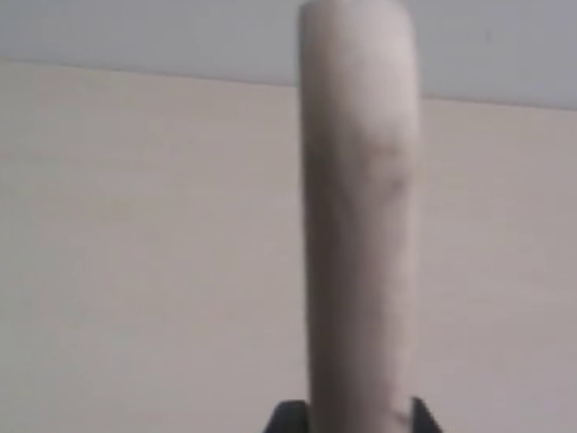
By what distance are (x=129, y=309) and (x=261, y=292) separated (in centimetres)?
6.1

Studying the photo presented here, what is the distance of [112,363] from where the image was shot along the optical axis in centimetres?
33.8

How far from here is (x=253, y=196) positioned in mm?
428

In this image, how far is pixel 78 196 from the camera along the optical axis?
424 mm

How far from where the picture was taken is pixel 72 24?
505mm

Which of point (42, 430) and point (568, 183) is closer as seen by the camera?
point (42, 430)

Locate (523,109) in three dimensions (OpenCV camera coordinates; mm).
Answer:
(152, -70, 502)

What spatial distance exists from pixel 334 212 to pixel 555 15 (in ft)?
1.390

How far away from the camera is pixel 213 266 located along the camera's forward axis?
38.4 cm

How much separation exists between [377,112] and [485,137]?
42.1 centimetres

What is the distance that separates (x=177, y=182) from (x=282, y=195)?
0.191 feet

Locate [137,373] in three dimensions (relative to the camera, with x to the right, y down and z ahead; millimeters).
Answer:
(-64, 66, 334)

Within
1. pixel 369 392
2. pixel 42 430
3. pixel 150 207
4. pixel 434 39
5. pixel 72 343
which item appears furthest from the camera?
pixel 434 39

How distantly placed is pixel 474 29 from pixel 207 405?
10.99 inches

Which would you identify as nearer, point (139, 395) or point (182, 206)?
point (139, 395)

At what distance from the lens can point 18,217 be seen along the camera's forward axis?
411 millimetres

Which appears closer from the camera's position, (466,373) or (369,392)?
(369,392)

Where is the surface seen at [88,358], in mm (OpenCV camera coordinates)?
(-85, 61, 340)

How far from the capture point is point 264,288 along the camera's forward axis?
0.373 metres

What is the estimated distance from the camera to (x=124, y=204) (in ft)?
1.378

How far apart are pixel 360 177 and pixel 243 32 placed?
17.07 inches

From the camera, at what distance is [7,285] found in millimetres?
373

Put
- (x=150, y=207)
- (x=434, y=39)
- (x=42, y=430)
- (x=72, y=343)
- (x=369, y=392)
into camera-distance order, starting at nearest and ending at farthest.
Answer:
(x=369, y=392) < (x=42, y=430) < (x=72, y=343) < (x=150, y=207) < (x=434, y=39)
